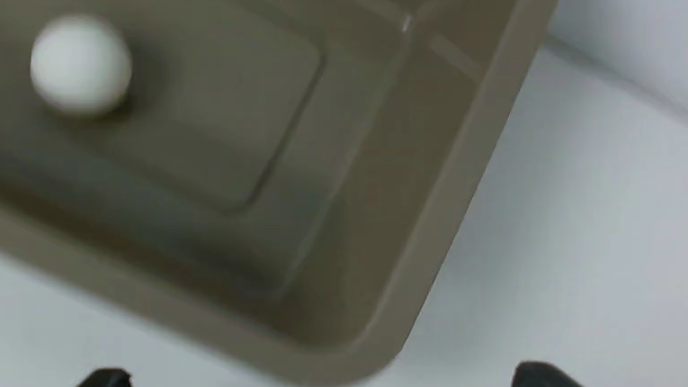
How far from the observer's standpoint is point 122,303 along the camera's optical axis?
0.254m

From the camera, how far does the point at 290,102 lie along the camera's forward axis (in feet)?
1.236

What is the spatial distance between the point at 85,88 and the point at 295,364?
0.146 meters

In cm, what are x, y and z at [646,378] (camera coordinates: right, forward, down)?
(14.1, 39.0, 8.7)

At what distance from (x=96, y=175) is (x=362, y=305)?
5.44 inches

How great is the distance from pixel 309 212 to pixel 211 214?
4.4cm

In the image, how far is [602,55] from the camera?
0.429 metres

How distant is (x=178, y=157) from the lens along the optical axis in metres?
0.358

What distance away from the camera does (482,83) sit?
0.998 ft

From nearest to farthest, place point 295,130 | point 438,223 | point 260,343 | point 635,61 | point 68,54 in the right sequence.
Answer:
point 260,343 < point 438,223 < point 68,54 < point 295,130 < point 635,61

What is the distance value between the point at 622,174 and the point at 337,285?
172 millimetres

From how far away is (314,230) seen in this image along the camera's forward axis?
14.34 inches

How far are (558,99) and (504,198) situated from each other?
60 millimetres

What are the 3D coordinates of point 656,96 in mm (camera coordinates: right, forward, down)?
(161, 436, -50)

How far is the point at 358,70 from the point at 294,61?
0.031 m

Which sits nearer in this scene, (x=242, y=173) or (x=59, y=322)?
(x=59, y=322)

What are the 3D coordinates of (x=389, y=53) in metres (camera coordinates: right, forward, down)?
(0.022, 0.396, -0.067)

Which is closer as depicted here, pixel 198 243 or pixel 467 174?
pixel 467 174

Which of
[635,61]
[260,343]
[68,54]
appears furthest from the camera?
[635,61]

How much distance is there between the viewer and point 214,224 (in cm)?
35.5

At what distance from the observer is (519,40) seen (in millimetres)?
313

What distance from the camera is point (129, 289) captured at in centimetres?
25.4
